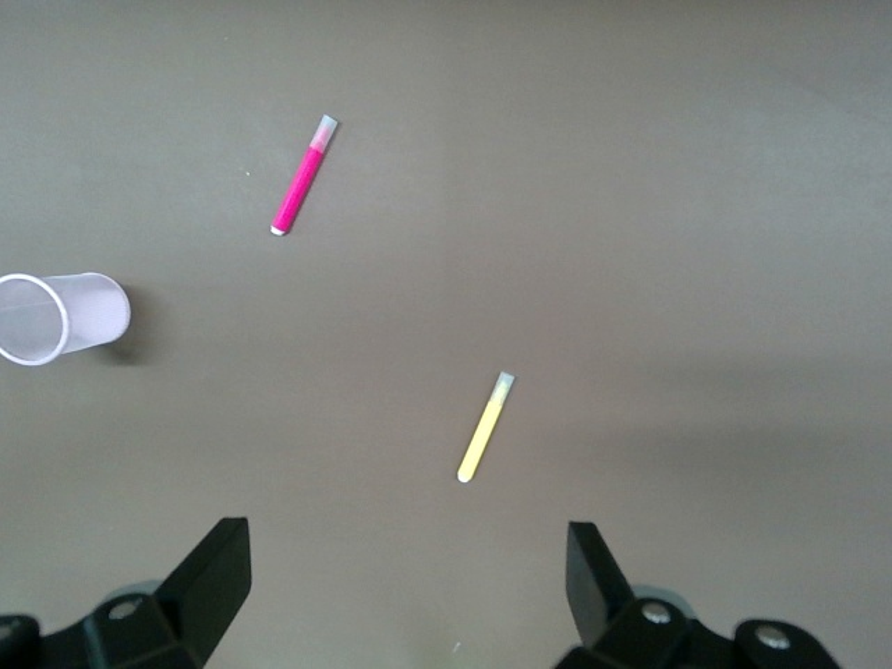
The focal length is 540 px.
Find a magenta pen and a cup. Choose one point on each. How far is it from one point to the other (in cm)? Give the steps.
Magenta pen: pixel (314, 154), depth ≈ 55.7 cm
Cup: pixel (53, 317), depth ≈ 55.7 cm
Difference in the image plane ≈ 32.1 cm
Depth difference = 55.7 − 55.7 = 0.0 cm
Straight-line distance = √(difference in the image plane² + depth difference²) = √(32.1² + 0.0²) = 32.1 cm
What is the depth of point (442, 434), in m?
0.603
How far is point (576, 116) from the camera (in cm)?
53.2
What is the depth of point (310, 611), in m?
0.659
